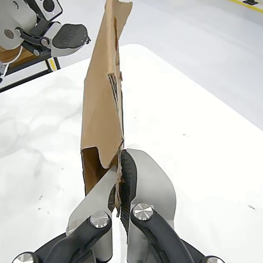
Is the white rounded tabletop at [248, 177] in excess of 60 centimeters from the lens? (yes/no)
no
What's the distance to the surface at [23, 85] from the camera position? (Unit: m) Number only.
0.56
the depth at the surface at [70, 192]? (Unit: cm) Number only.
34
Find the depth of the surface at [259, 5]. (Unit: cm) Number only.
255
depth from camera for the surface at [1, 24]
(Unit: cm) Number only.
24
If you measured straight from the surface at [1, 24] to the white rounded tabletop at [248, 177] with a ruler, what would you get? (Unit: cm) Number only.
42
